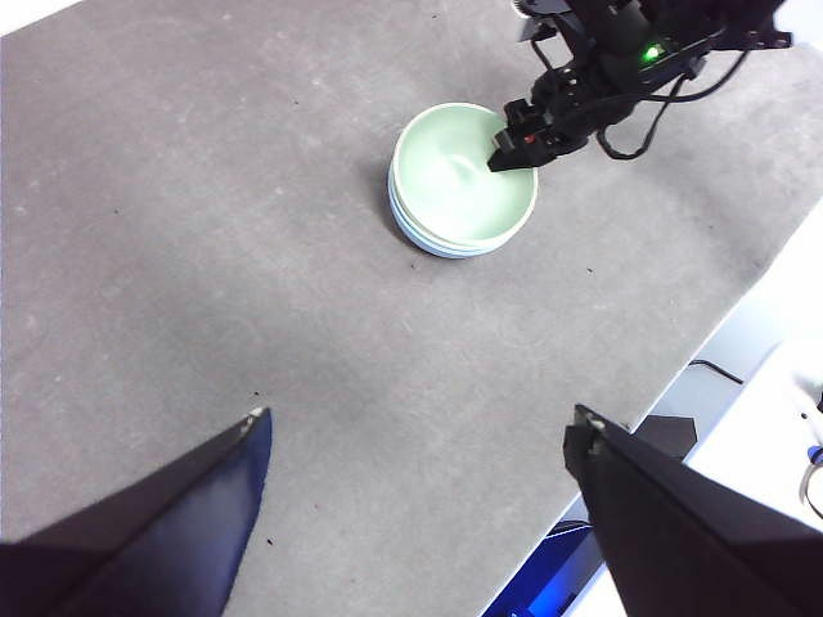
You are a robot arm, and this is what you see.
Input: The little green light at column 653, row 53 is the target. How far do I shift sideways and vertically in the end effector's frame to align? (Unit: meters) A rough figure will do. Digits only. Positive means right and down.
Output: 0.17, -0.10
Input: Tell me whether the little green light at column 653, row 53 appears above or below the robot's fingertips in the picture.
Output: above
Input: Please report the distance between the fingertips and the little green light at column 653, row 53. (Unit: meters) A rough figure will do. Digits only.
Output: 0.39
